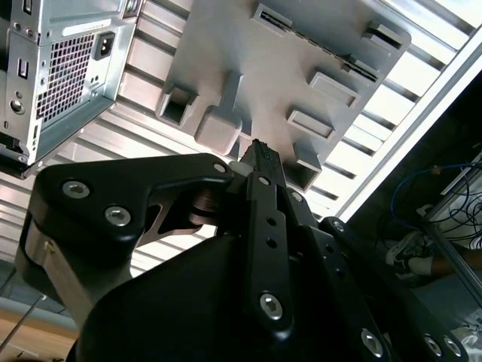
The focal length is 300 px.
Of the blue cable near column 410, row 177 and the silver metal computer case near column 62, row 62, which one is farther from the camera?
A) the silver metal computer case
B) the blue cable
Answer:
B
